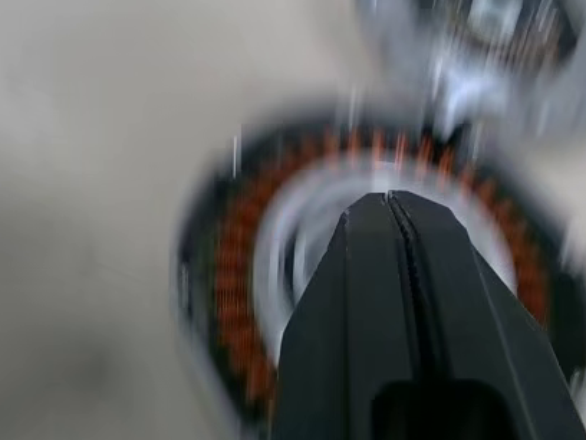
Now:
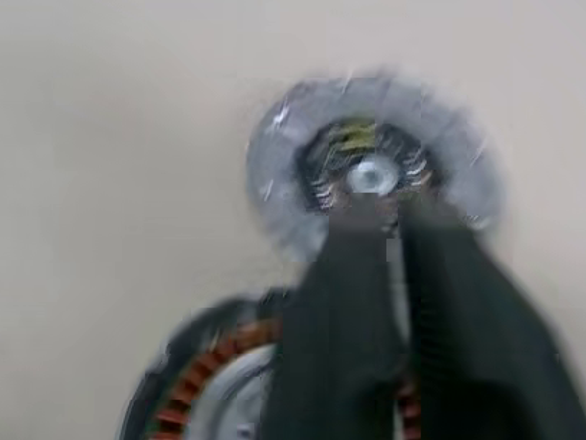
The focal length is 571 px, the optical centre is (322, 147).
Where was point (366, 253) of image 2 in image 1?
on the gripper
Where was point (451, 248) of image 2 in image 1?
on the gripper
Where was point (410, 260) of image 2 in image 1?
on the gripper
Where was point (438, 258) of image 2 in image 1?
on the gripper
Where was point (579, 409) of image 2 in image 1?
on the gripper
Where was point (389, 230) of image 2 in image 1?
on the gripper
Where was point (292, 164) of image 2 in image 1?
out of view
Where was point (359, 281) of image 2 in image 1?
on the gripper
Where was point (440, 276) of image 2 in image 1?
on the gripper
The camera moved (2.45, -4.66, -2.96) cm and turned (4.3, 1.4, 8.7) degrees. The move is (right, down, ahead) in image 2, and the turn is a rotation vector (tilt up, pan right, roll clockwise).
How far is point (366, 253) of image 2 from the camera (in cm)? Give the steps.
In image 1: it moves with the camera, so can't triangulate
Depth by eye ≈ 7.3 cm
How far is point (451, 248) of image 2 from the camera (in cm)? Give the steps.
In image 1: it moves with the camera, so can't triangulate
Depth by eye ≈ 7.2 cm
